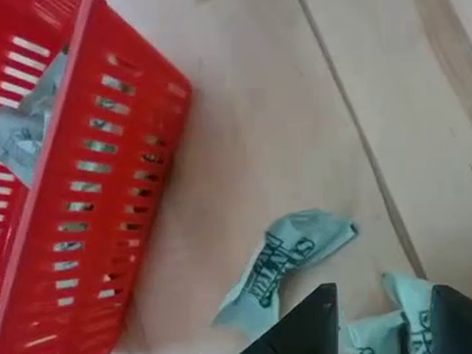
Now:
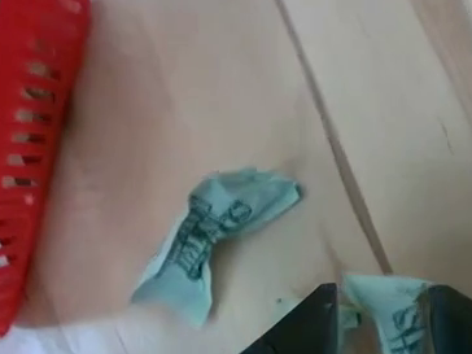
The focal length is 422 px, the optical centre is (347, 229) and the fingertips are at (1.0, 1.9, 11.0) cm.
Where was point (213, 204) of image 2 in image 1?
[283, 239]
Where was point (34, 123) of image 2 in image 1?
[145, 181]
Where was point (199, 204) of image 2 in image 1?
[272, 239]
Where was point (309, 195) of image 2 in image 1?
[362, 232]
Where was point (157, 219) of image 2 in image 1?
[236, 258]
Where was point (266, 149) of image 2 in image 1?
[327, 195]
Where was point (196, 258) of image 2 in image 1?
[268, 287]
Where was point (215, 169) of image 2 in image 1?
[287, 212]
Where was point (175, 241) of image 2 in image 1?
[252, 272]
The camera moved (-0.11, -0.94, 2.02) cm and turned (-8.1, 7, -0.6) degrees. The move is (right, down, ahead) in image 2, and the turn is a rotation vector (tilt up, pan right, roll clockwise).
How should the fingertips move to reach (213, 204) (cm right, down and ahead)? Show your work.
Match in image 1: (283, 239)
Lens distortion: small
Corrected for the turn = (283, 239) rotated by (8.1, -7, 0.6) degrees = (228, 178)
Shift in y = 178 - 204 = -26 px
Pixels from centre = 178 - 229 = -51 px
Depth = (focal length × move down - pixels from centre × move ahead) / shift = (422 × (-0.94) - (-51) × 2.02) / (-26) = (-396.68 - (-103.02)) / (-26) = -293.66 / (-26) = 11.3 cm
Right of the camera = (x - centre x) × depth / focal length = (213 - 347) × 11.3 / 422 = -3.6 cm
Down from the camera = (y - centre y) × depth / focal length = (204 - 229) × 11.3 / 422 = -0.7 cm
From the fingertips = (right, down, depth) - fingertips = (-3.6, -0.7, 11.3) - (1.0, 1.9, 11.0) = (-4.6, -2.6, 0.3) cm
If I closed now, would that point be between the fingertips? no
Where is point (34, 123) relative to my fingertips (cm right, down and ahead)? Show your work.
Match in image 1: (145, 181)
Lens distortion: small, but the parallax is too slight for a reliable depth
Depth by eye ≈ 12.7 cm
Right of the camera ≈ -9.6 cm
Down from the camera ≈ -3.2 cm
From the fingertips = (right, down, depth) - fingertips = (-9.6, -3.2, 12.7) - (1.0, 1.9, 11.0) = (-10.6, -5.1, 1.7) cm
If I closed now, would that point be between the fingertips? no
